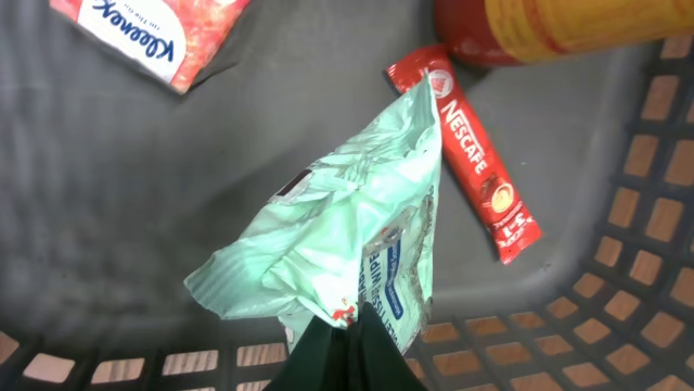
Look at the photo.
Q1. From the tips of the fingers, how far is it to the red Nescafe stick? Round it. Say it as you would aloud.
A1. fifteen centimetres

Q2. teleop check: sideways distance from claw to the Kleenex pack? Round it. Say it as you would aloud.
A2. eight centimetres left

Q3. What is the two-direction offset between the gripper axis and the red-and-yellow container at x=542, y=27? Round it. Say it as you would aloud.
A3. seven centimetres right and seven centimetres up

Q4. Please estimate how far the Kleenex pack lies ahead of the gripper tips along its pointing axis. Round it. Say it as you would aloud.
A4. nine centimetres

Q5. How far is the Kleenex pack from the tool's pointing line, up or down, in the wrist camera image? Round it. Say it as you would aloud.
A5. seven centimetres up

